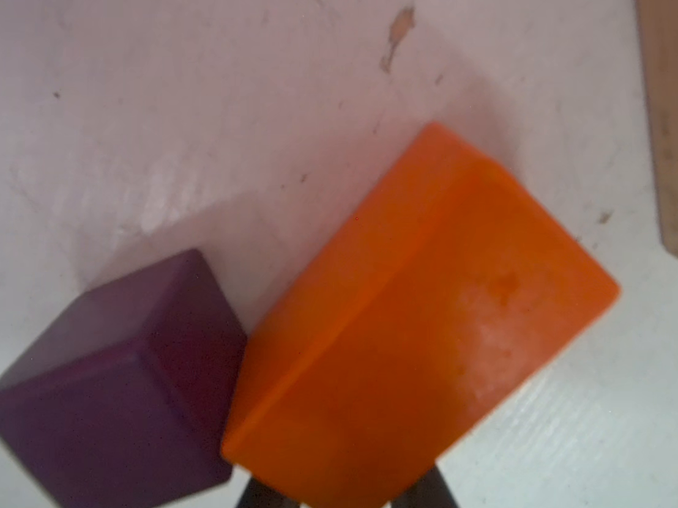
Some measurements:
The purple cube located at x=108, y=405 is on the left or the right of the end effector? Left
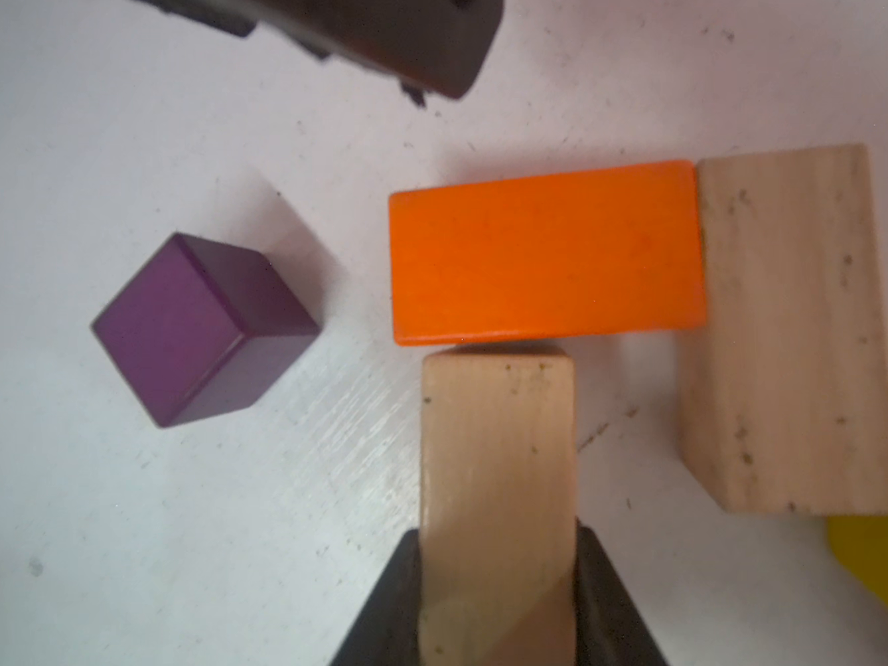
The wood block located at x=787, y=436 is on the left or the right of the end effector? Right
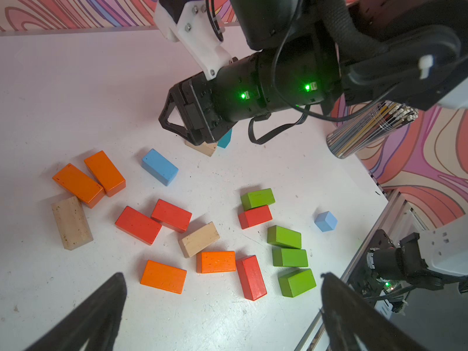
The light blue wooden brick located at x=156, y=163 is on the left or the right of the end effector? Left
